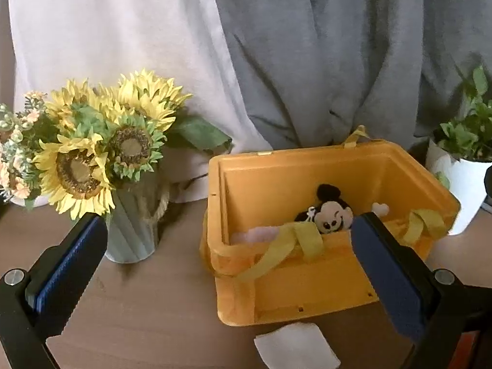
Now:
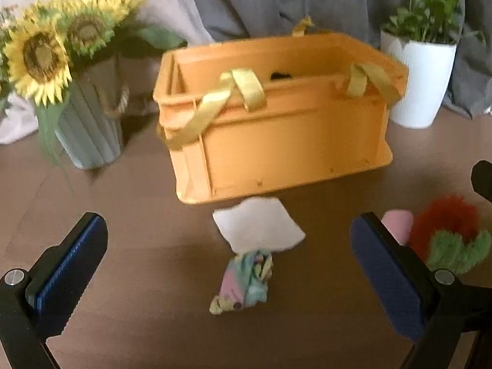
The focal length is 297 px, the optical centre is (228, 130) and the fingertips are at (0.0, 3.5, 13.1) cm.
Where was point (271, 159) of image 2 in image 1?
[315, 290]
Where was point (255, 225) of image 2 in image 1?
[294, 353]
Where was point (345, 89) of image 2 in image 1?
[401, 237]
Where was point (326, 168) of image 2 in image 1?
[366, 294]
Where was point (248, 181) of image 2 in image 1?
[290, 307]
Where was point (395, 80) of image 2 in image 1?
[448, 222]
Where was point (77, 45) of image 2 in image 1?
[120, 166]
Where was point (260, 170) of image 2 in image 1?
[303, 298]
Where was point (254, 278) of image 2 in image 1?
out of view
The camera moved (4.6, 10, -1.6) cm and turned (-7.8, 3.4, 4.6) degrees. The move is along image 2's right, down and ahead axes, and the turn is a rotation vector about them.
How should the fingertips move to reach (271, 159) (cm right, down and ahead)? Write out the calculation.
Match in image 1: (315, 290)
Lens distortion: too large to triangulate
Estimated depth ≈ 33.7 cm
Right of the camera = (x - centre x) · depth / focal length = (271 - 228) · 33.7 / 297 = 4.9 cm
Down from the camera = (y - centre y) · depth / focal length = (159 - 130) · 33.7 / 297 = 3.3 cm
From the fingertips = (right, down, depth) - fingertips = (4.9, 3.3, 33.7) - (0.0, 3.5, 13.1) = (4.9, -0.2, 20.6) cm
Between the fingers? no
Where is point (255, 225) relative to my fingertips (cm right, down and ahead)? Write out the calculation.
Match in image 1: (294, 353)
Lens distortion: too large to triangulate
Estimated depth ≈ 30.4 cm
Right of the camera ≈ 2.8 cm
Down from the camera ≈ 10.1 cm
From the fingertips = (right, down, depth) - fingertips = (2.8, 10.1, 30.4) - (0.0, 3.5, 13.1) = (2.8, 6.6, 17.3) cm
Between the fingers? no
